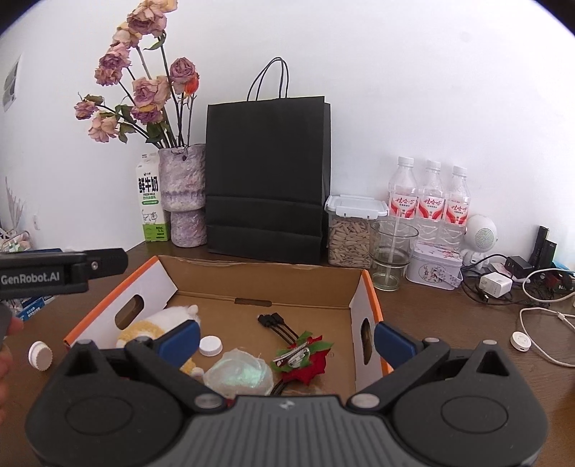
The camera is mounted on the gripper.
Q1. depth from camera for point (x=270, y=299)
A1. 40.8 cm

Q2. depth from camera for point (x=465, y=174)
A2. 44.8 cm

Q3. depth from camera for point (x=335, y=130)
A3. 52.3 cm

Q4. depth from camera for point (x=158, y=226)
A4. 63.4 cm

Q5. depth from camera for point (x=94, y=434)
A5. 3.5 cm

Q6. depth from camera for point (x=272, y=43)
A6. 46.3 cm

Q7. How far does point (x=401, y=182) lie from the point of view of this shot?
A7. 48.6 cm

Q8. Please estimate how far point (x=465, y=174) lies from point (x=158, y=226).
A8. 73.7 cm

